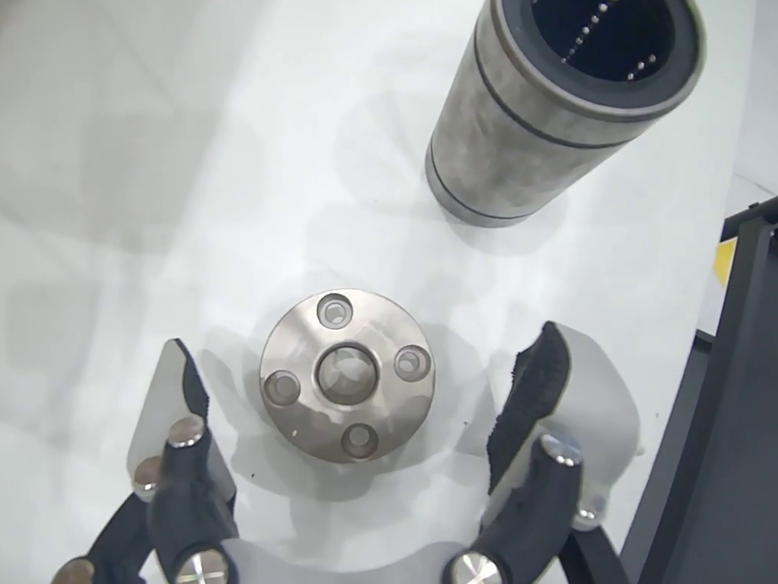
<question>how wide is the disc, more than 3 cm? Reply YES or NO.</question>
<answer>YES.</answer>
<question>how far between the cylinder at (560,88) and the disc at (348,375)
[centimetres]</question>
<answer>9.4 cm.</answer>
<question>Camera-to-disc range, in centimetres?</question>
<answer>12.2 cm.</answer>
